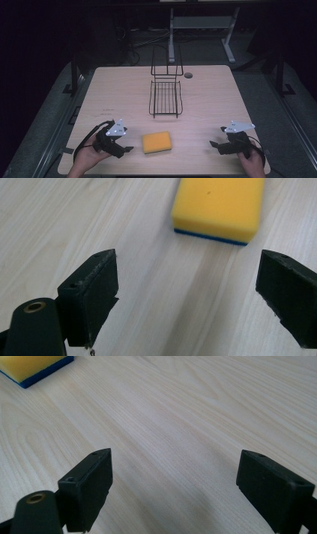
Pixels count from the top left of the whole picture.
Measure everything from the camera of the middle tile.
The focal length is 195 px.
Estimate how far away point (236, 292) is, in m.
0.17
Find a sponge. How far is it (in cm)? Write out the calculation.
Position in the image: (222, 185)
Opposite edges: (179, 184), (261, 194)
Size in the image = √((261 - 179)² + (194 - 184)²) = 83 px
Actual size ≈ 6.9 cm
Depth = focal length · actual size / size in the image = 195 · 6.9 / 83 = 16.2 cm
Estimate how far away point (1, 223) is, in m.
0.21
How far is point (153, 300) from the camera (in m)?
0.17
